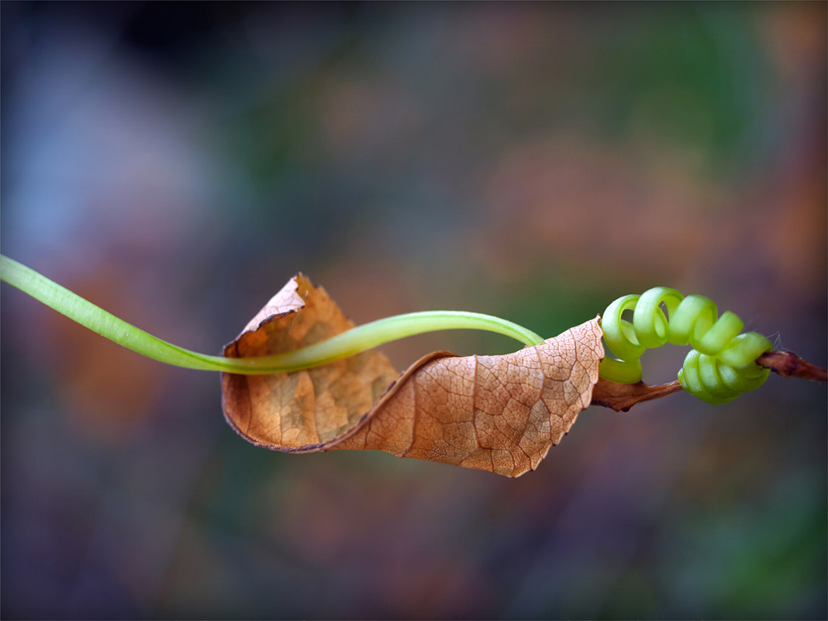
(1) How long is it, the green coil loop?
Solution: That's around 1.0 cm.
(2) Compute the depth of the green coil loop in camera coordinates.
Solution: Around 4.5 cm.
